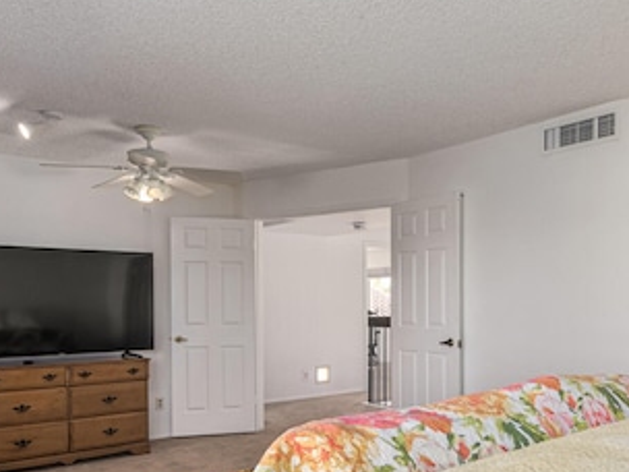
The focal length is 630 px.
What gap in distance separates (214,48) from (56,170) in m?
2.86

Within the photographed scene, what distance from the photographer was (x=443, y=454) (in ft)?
4.61

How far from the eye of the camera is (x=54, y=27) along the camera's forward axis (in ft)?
9.01

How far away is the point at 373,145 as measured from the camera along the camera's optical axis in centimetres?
454

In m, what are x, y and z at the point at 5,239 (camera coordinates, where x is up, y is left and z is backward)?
(-0.05, 2.31, -5.03)

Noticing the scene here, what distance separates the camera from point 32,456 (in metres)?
4.44

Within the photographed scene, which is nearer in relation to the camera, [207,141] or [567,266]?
[567,266]

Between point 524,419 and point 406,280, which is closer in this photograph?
point 524,419

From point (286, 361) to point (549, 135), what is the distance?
15.7ft

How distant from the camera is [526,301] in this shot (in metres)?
3.94

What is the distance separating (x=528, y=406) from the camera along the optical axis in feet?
5.53

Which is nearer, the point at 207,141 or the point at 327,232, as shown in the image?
the point at 207,141

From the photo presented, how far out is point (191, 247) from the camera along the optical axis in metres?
5.67

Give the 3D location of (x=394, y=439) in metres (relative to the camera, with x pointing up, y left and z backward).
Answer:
(-0.46, -0.18, -1.37)

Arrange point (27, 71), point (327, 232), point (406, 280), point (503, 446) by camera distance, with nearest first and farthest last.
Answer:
point (503, 446)
point (27, 71)
point (406, 280)
point (327, 232)

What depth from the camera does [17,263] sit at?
4767 mm

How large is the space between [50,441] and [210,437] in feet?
4.50

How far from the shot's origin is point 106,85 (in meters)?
3.43

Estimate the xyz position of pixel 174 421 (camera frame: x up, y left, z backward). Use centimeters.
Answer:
(-162, 120, -545)

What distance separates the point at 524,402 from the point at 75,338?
13.2 feet

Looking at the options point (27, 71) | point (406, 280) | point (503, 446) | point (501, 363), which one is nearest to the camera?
point (503, 446)

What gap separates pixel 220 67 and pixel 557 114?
2.01 m

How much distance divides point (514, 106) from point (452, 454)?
2681 mm
